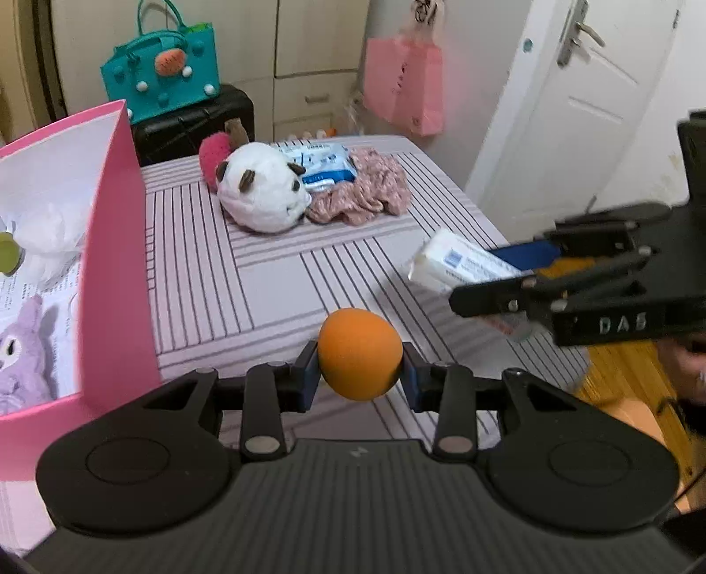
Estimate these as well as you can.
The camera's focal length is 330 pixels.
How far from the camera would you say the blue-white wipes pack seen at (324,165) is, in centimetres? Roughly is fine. 32 centimetres.
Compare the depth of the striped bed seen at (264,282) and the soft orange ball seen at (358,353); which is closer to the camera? The soft orange ball.
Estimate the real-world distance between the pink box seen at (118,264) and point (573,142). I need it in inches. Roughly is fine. 49 inches.
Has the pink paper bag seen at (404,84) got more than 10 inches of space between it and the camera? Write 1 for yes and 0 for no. 1
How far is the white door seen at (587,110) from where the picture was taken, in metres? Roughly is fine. 0.79 metres.
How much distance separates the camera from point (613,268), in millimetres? 114 millimetres.
